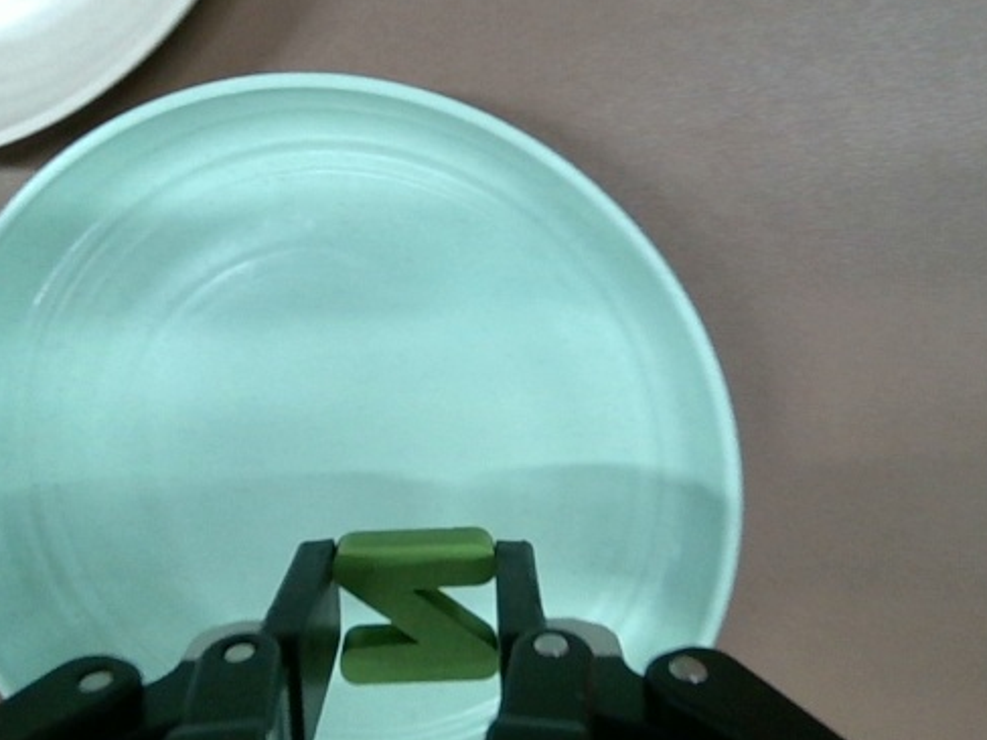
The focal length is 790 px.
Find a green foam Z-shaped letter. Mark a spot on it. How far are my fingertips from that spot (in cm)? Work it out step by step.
Where the fingertips would meet: pixel (414, 580), depth ≈ 16.4 cm
Green foam Z-shaped letter: pixel (396, 570), depth ≈ 14.9 cm
Ahead = object depth − fingertip depth = 14.9 − 16.4 = -1.5 cm
Right of the fingertips ≈ -0.3 cm
Down from the fingertips ≈ -0.7 cm
Distance = √(ahead² + right² + down²) = √((-1.5)² + (-0.3)² + (-0.7)²) = 1.7 cm
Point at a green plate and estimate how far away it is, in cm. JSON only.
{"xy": [288, 311], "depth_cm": 20.7}
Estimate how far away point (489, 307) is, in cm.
20.2
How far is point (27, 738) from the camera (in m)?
0.096
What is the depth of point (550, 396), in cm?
20.4
